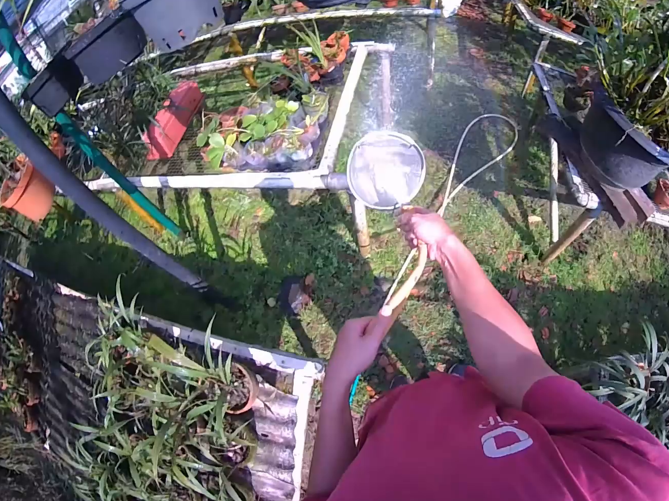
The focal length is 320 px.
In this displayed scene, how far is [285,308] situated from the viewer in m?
1.577

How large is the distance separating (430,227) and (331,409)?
342mm

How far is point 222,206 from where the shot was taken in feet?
6.308

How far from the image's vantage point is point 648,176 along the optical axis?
0.622m

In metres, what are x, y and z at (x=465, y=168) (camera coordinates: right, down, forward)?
(0.752, -0.484, 1.676)

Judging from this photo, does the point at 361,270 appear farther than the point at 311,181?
Yes

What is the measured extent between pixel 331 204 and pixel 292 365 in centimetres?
106.0

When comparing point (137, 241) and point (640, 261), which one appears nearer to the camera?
point (137, 241)

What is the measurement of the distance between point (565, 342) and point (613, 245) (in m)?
0.718

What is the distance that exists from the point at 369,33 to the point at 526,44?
1542 mm

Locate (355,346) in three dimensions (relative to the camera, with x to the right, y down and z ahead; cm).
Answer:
(2.9, 14.1, 44.4)

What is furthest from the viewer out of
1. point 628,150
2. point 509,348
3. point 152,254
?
point 152,254

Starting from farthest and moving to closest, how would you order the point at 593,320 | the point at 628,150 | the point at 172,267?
the point at 593,320
the point at 172,267
the point at 628,150

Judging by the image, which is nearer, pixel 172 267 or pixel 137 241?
pixel 137 241

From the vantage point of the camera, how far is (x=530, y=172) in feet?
5.253

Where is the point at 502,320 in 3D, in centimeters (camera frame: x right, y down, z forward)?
(23.6, 10.2, 39.3)

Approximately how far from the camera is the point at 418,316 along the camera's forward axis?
4.732ft

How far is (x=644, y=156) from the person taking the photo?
566mm

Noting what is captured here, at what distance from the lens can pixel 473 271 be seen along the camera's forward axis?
1.503 ft

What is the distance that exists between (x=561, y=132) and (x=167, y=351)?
154.7 cm

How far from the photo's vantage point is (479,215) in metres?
1.571

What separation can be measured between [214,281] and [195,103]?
3.260 ft

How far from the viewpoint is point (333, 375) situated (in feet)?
1.430
